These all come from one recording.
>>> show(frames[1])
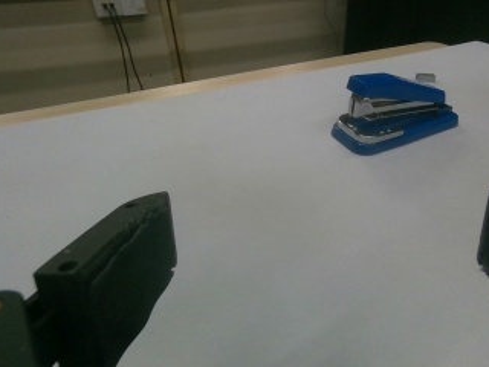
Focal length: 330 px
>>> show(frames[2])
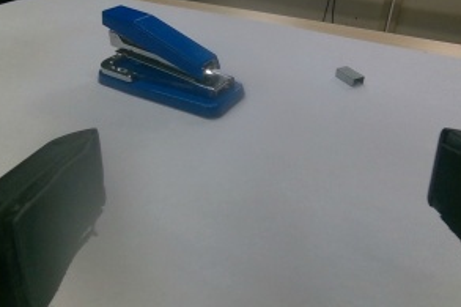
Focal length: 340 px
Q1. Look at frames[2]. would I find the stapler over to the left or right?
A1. left

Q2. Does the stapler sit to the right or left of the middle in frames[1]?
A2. right

